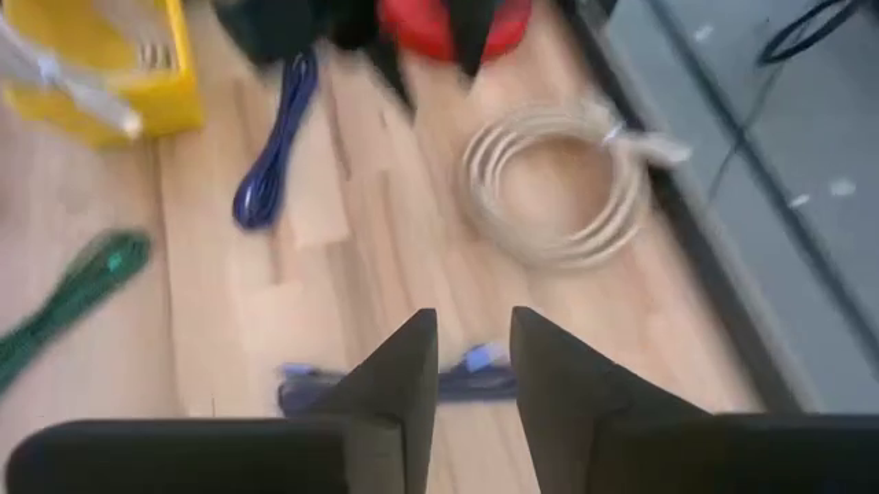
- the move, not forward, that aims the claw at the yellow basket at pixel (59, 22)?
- 312 millimetres left / 101 millimetres up
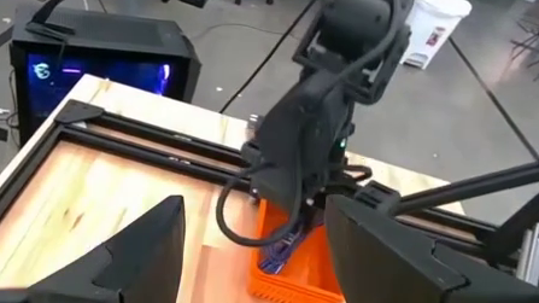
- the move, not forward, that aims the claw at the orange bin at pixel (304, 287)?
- 81 millimetres right / 244 millimetres down
